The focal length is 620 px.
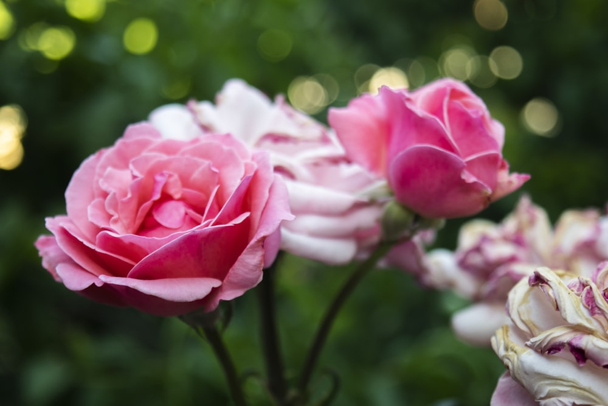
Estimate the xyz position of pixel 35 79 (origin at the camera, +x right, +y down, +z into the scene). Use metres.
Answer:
(-0.29, -0.13, 0.67)

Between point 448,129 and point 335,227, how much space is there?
62 mm

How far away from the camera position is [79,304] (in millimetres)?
771

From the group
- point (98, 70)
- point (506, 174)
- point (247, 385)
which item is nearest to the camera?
point (506, 174)

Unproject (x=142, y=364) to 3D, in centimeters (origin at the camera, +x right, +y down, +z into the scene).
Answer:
(-17, 17, 64)

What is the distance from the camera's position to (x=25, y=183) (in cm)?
70

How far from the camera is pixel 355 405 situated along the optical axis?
581mm

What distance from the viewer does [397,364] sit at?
599 millimetres

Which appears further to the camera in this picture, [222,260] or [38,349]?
[38,349]

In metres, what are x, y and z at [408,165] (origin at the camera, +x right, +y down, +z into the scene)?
(0.04, -0.02, 0.25)

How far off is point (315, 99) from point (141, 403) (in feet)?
1.83

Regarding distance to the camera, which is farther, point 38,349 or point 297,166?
point 38,349

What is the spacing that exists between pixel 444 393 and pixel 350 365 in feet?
0.48

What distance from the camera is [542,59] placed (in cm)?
127

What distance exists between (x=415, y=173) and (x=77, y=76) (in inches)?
21.5

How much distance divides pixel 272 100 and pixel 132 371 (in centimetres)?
36

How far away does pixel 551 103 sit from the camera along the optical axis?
51.3 inches

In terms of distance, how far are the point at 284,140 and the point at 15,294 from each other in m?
0.50

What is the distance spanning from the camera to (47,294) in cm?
70

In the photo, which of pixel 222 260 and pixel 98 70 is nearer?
pixel 222 260

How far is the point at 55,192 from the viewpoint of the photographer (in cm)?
71

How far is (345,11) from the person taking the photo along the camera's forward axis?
4.62 ft

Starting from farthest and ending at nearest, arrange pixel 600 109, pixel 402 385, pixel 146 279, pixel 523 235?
pixel 600 109
pixel 402 385
pixel 523 235
pixel 146 279
